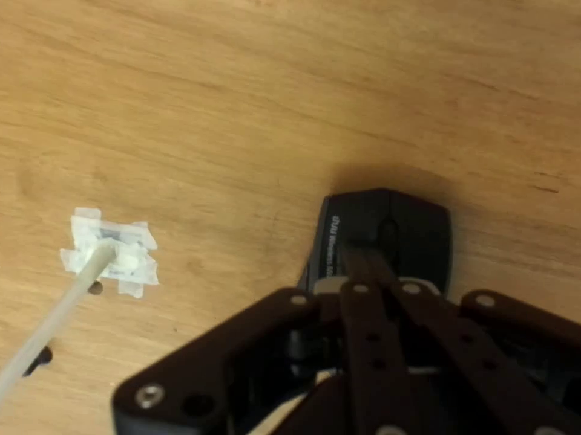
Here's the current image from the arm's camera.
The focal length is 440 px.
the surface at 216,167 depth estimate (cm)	19.8
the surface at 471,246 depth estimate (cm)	20.6
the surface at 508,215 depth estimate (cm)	20.0
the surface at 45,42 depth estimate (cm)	18.1
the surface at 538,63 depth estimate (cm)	17.6
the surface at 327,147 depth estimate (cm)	19.2
